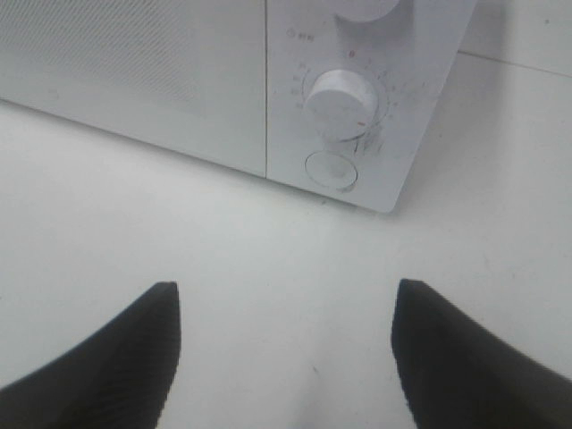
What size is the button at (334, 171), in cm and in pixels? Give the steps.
Physical size ≈ 3.5 cm
Opposite edges: (305, 163), (355, 177)
Apparent size = √((355 − 305)² + (177 − 163)²) = 52 px
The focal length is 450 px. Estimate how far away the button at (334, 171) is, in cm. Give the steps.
Depth = focal length × physical size ÷ apparent size = 450 × 3.5 ÷ 52 = 30.3 cm
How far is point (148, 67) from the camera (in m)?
0.28
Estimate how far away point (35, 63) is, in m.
0.32
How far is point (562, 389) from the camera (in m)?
0.07
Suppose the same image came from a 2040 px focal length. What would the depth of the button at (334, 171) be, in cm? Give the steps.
Depth = focal length × physical size ÷ apparent size = 2040 × 3.5 ÷ 52 = 137.3 cm
